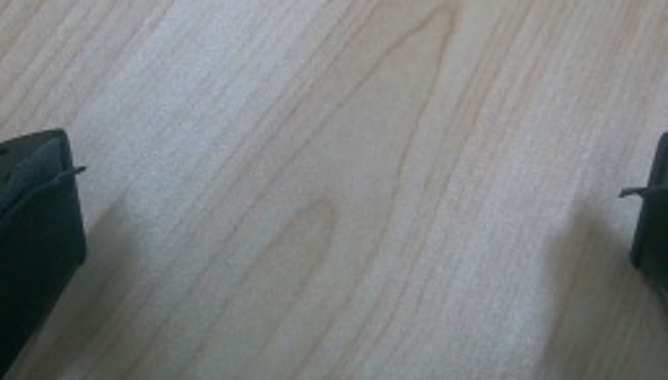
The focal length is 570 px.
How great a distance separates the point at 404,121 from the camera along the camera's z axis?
10.6 cm

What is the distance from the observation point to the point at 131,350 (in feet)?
0.296

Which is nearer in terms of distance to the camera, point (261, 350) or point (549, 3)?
point (261, 350)

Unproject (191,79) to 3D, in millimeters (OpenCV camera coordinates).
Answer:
(-27, -21, 107)

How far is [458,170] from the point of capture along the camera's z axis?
0.338ft

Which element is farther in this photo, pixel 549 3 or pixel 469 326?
pixel 549 3

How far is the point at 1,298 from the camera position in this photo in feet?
0.220

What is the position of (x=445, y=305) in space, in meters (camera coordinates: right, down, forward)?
(0.018, 0.019, 0.095)

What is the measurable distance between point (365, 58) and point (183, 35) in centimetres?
3.6

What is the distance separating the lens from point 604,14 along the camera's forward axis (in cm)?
11.6

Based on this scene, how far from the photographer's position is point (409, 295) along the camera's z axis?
0.313 feet

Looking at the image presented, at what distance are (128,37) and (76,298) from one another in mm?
51

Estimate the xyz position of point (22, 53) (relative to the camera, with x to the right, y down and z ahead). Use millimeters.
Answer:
(-61, -27, 107)

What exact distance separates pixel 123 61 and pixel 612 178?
0.309 ft

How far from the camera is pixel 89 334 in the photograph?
9.1 cm

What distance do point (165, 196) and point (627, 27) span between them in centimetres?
9.8

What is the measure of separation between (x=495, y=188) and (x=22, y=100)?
0.293ft

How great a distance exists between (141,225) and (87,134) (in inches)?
0.83

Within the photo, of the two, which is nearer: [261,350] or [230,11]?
[261,350]

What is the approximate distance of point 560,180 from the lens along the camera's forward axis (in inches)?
4.07

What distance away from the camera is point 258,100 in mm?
106
